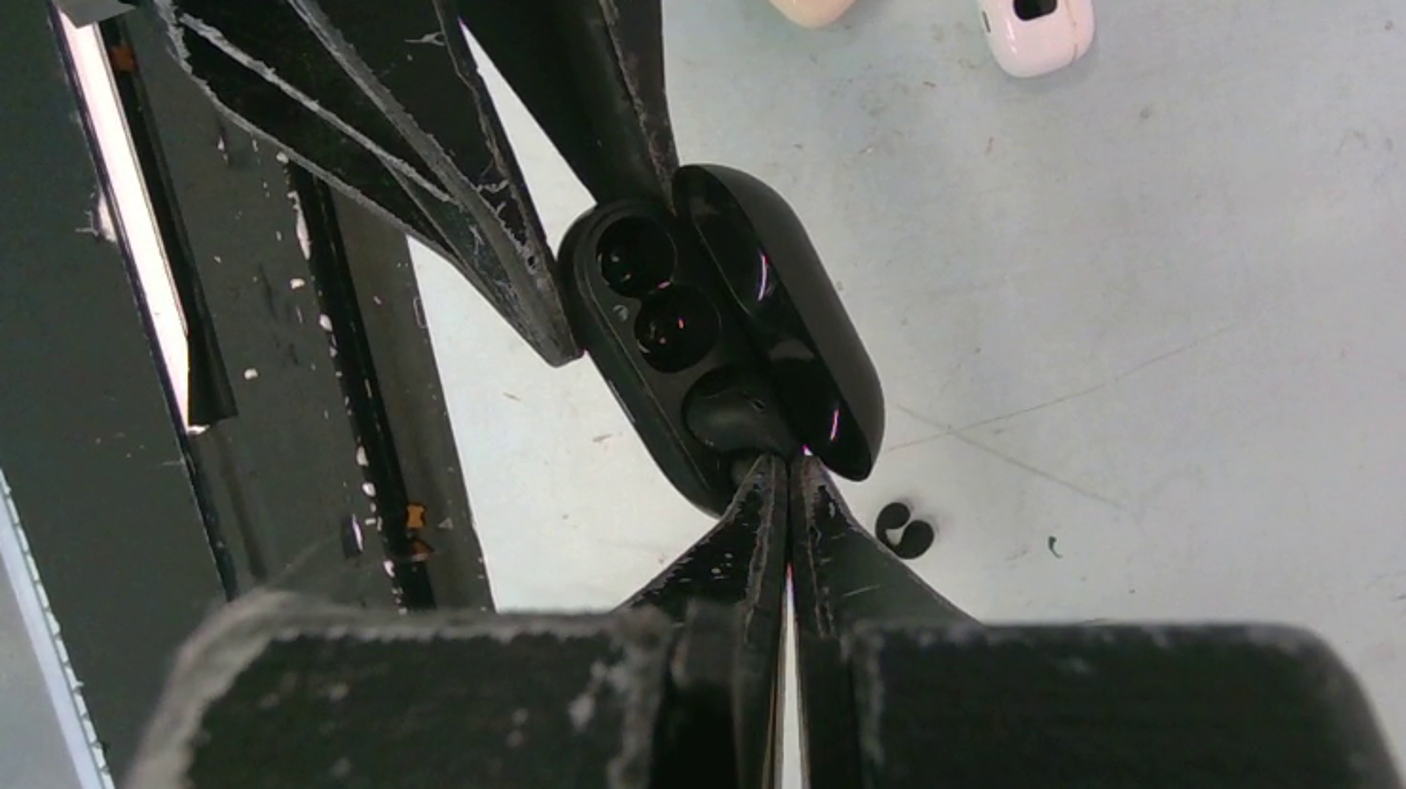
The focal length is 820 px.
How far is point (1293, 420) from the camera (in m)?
0.405
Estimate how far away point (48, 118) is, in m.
0.281
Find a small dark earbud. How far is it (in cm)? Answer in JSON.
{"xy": [904, 522], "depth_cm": 36.4}
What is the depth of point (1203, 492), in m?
0.400
